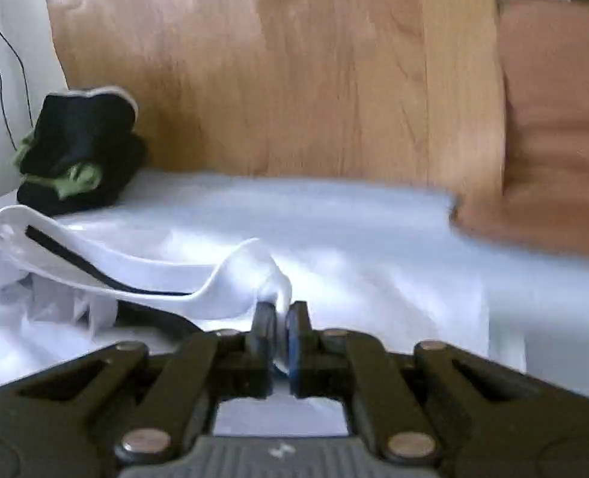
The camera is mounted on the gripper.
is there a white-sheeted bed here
yes

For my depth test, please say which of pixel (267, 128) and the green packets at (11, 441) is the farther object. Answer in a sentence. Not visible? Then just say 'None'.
None

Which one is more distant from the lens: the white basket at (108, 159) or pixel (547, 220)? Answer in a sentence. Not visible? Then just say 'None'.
None

